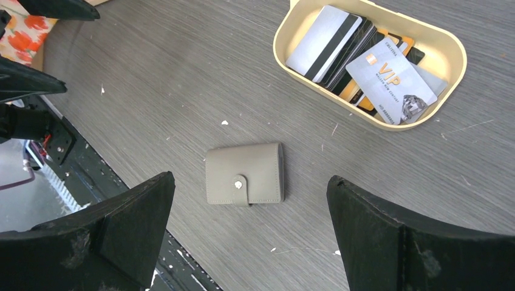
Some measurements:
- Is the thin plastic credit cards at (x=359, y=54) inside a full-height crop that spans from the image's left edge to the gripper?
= no
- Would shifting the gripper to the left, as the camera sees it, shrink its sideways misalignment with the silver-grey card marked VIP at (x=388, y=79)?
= no
